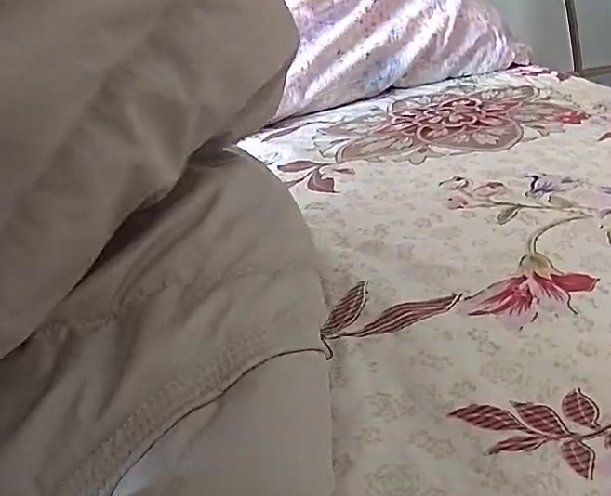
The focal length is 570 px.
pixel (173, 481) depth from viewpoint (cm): 10.5
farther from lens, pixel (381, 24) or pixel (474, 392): pixel (381, 24)
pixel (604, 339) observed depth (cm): 18.0
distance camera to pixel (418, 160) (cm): 35.4
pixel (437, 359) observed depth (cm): 18.9
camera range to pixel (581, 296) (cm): 20.3
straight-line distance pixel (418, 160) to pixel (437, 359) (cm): 19.1
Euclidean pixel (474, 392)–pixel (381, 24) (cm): 39.3
